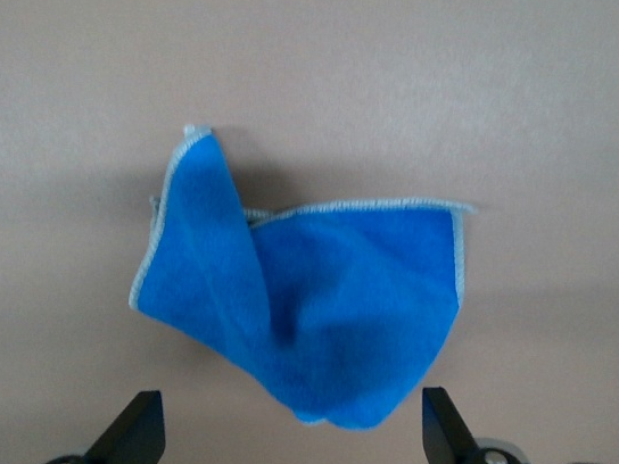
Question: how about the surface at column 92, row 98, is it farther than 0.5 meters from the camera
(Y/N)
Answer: N

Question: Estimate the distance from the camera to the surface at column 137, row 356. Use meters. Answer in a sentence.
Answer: Measured from the camera, the surface at column 137, row 356 is 0.287 meters away.

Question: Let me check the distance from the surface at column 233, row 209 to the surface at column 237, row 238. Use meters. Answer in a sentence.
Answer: As the crow flies, the surface at column 233, row 209 to the surface at column 237, row 238 is 0.016 meters.

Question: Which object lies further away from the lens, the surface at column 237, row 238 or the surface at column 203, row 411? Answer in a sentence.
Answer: Checking the surface at column 237, row 238 against the surface at column 203, row 411, the farther from the camera turns out to be the surface at column 203, row 411.

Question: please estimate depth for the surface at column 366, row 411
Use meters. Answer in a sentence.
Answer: The estimated depth of the surface at column 366, row 411 from the camera is 0.243 meters.

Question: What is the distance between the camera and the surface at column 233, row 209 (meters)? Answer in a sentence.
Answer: The z-distance from the camera to the surface at column 233, row 209 is 0.240 meters.

